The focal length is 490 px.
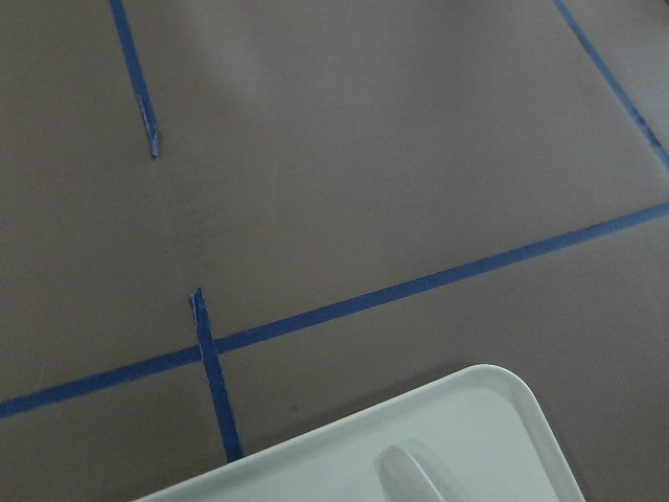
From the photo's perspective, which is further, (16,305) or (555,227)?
(555,227)

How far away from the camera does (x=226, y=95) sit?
1.243ft

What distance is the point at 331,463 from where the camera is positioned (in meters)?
0.29

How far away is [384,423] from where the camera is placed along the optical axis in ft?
0.99

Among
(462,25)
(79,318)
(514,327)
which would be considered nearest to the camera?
(79,318)

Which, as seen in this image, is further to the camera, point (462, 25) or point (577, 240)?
point (462, 25)

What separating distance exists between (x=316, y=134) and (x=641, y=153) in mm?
275

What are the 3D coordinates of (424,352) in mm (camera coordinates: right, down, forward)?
(60, 66, 323)

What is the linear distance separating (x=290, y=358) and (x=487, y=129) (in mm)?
244

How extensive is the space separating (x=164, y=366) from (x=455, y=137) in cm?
27.5

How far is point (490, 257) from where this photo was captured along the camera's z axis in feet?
1.17

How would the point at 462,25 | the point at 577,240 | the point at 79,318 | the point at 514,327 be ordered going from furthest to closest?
1. the point at 462,25
2. the point at 577,240
3. the point at 514,327
4. the point at 79,318

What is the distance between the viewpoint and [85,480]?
0.893 ft

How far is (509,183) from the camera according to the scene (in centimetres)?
38.1

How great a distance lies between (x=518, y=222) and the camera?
36.9cm

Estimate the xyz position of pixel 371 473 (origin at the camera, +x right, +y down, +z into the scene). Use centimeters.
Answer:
(2.2, 13.1, 29.1)

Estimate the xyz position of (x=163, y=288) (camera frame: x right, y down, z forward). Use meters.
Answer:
(-0.112, 0.022, 0.317)

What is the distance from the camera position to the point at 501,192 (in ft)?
1.24

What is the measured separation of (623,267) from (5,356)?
0.43m

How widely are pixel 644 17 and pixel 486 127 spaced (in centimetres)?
23.6

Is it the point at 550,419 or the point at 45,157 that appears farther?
the point at 45,157

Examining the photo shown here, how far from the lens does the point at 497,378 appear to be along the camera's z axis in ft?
1.04

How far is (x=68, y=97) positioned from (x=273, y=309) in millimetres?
223
